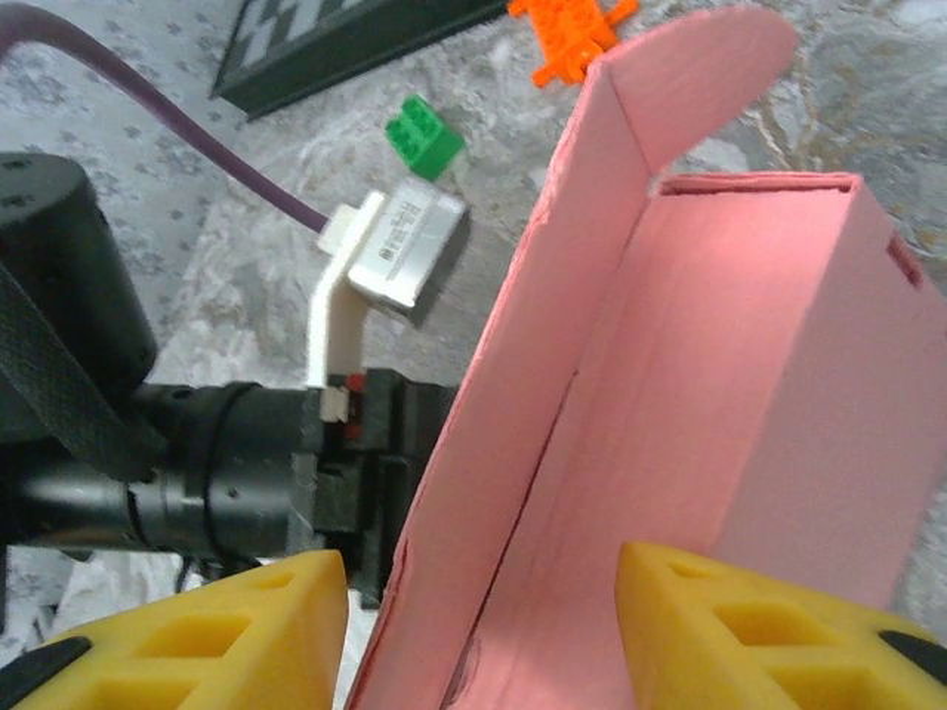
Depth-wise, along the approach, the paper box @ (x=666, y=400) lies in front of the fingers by 0.7 in.
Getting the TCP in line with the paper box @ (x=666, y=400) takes 1.3 in right and 0.9 in up.
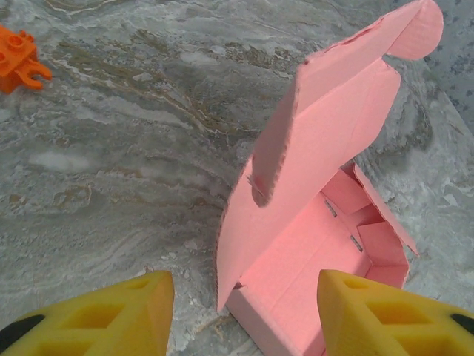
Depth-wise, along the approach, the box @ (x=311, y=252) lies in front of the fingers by 5.6 in.
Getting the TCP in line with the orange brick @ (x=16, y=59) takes 5.6 in left and 2.4 in up.
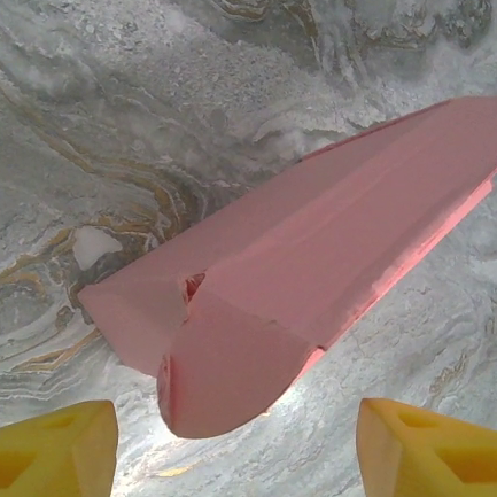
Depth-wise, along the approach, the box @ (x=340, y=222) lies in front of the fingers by 1.7 in.
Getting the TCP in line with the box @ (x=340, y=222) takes 1.1 in right and 1.1 in up.
